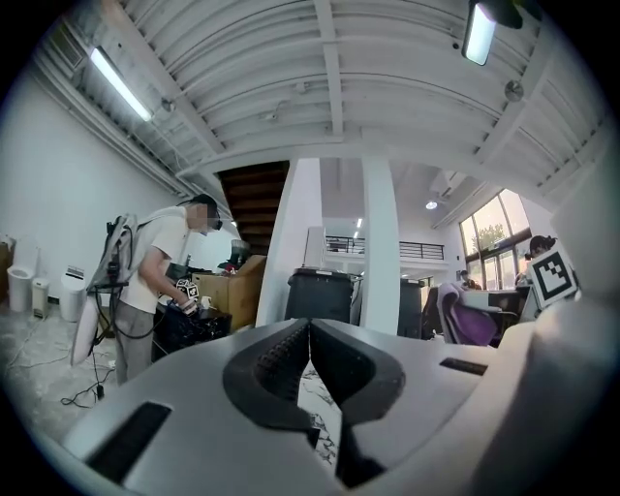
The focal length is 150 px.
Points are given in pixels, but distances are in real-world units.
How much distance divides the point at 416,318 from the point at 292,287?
1.163 metres

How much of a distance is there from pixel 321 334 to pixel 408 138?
2094mm

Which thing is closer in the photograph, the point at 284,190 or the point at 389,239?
the point at 389,239

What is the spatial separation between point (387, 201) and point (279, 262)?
1080 millimetres

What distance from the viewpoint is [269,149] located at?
1605 millimetres

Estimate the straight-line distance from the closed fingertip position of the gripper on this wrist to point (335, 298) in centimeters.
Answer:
113.6

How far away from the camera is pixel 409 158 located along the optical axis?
4.262 ft

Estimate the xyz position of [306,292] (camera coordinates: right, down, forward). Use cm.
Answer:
(-1.4, 36.0, 119.1)

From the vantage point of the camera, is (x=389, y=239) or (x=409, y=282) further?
(x=409, y=282)

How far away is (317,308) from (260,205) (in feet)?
6.807

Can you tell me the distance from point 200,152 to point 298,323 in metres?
3.082

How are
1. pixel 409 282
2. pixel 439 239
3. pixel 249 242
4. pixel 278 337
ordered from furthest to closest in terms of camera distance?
pixel 439 239
pixel 249 242
pixel 409 282
pixel 278 337

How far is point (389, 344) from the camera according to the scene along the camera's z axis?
0.210ft

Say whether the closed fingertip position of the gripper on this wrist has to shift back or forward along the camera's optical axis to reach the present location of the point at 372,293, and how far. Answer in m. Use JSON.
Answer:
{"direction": "forward", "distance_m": 0.755}

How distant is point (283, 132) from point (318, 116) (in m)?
0.498

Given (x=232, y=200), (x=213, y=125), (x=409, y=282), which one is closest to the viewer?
(x=409, y=282)

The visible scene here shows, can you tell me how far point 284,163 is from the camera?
6.579 feet

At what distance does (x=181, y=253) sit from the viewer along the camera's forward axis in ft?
9.656

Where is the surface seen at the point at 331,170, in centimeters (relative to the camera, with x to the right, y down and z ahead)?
(59.5, -197.8, 343.1)

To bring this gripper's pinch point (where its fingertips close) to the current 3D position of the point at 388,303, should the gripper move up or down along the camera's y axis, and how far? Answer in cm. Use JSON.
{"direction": "down", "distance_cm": 29.1}

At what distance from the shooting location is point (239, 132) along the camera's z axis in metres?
1.587

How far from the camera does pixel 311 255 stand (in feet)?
7.709

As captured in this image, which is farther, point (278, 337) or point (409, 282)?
point (409, 282)

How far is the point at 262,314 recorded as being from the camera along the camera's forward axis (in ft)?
3.869

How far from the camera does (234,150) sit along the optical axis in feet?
5.577

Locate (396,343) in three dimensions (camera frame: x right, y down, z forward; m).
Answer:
(0.047, 0.051, 0.063)

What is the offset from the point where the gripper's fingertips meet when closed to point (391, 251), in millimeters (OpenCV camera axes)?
(562, -37, 811)
